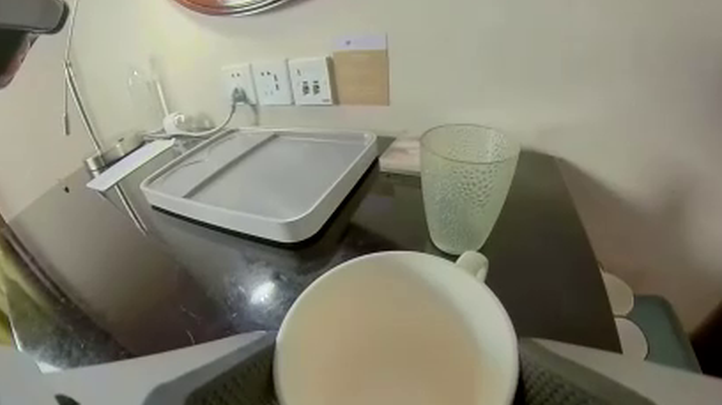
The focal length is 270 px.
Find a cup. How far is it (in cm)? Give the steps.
Location: (460, 218)
Edge pixels: (423, 189), (508, 189)
Size in the image = 508 - 423 = 85 px
Actual size ≈ 6.3 cm
Depth = focal length * actual size / size in the image = 270 * 6.3 / 85 = 20.0 cm
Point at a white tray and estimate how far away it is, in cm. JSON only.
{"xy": [269, 184], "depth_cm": 32.4}
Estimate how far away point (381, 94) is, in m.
0.443
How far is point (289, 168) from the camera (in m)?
0.357
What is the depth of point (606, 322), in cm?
16.4
